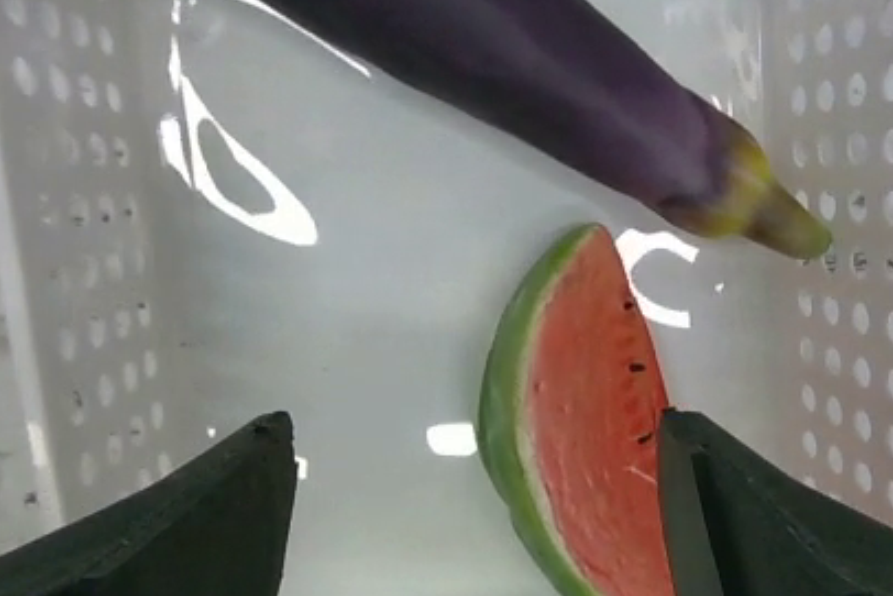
<question>Are the parallel jaws to the left of the watermelon slice?</question>
<answer>yes</answer>
<question>Moving the watermelon slice toward the white perforated basket @ column 47, row 227: is that a move to the left or to the right in this view?</question>
<answer>left</answer>
<question>Horizontal direction for moving the dark purple eggplant to the white perforated basket @ column 47, row 227? (left/right)</question>
<answer>left</answer>
<question>If the robot picked up the white perforated basket @ column 47, row 227 and carried it over to the watermelon slice, would it move up or down in the image?</question>
<answer>down</answer>
<question>On the screen, to get to the white perforated basket @ column 47, row 227, which vertical direction does the dark purple eggplant need to take?</question>
<answer>down</answer>
